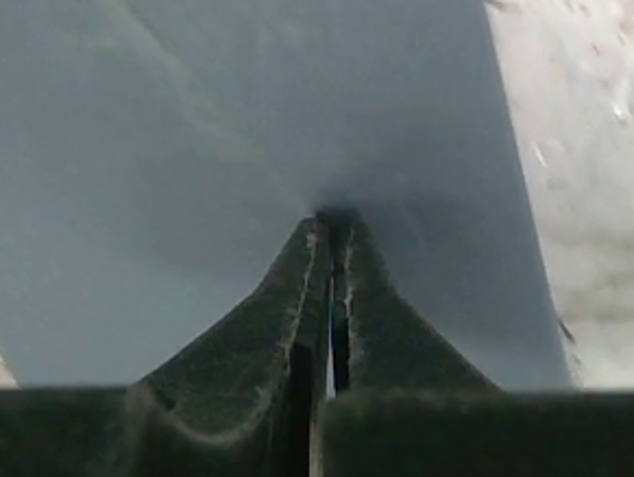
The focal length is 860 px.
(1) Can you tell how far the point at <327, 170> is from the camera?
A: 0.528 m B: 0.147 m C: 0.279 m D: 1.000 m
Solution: B: 0.147 m
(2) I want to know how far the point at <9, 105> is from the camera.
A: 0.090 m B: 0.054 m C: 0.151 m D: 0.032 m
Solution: C: 0.151 m
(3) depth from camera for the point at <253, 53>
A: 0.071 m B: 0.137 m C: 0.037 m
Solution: B: 0.137 m
